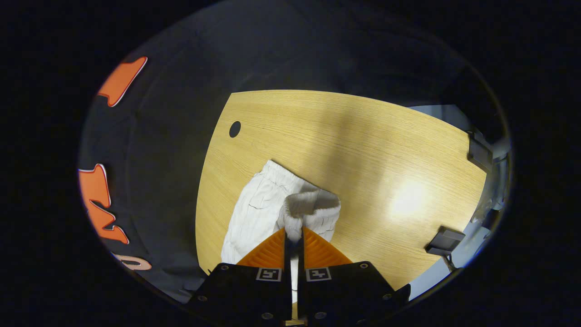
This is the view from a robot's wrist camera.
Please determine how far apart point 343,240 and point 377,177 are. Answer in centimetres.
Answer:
13.4 centimetres
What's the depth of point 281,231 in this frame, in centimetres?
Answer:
13.0 centimetres
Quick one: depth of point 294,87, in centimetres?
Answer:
48.6 centimetres
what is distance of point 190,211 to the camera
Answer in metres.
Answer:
0.454 metres
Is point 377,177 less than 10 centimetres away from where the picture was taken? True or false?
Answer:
false
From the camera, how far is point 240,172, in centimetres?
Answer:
34.8 centimetres
